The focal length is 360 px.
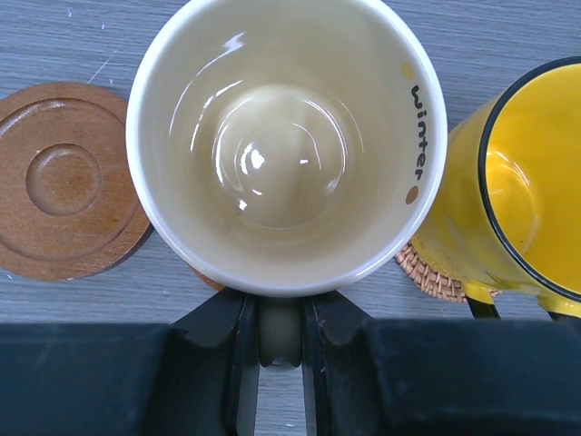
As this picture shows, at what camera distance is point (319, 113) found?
135 mm

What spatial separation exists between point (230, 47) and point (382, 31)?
0.148 feet

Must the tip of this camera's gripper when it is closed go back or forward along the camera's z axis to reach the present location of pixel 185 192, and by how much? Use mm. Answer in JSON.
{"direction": "back", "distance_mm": 35}

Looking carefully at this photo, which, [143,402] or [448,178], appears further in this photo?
[448,178]

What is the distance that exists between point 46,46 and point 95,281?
141mm

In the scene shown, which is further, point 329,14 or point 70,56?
point 70,56

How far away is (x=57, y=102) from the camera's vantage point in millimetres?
196

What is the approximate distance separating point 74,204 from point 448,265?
0.198 meters

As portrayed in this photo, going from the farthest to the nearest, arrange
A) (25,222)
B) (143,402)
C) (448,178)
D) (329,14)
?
(25,222) > (448,178) > (329,14) > (143,402)

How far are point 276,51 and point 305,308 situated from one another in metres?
0.081

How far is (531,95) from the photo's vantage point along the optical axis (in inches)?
5.63

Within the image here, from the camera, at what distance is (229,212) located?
0.445 ft

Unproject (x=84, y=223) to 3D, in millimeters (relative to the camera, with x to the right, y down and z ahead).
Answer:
(-109, 1, 192)

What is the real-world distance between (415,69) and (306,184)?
5.9 cm

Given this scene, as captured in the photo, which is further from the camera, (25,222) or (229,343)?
(25,222)

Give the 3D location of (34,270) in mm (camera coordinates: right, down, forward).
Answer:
(-132, 25, 186)

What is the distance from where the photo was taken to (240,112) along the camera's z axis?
13.3cm

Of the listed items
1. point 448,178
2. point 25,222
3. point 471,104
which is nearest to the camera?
point 448,178

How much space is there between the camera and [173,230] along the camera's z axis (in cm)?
9.0

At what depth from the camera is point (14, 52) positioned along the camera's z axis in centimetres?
20.7

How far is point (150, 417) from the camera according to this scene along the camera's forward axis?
1.29 inches

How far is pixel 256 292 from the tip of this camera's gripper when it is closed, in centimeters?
5.7

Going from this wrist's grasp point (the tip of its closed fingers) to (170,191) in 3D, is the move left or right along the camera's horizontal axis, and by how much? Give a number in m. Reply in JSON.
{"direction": "left", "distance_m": 0.031}

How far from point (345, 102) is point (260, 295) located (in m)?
0.075

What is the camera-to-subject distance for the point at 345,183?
0.137 metres

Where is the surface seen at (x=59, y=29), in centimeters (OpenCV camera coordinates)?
(-13.4, -11.4, 21.0)

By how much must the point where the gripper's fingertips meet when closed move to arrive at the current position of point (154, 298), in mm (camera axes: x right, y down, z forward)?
(-71, 25, 49)
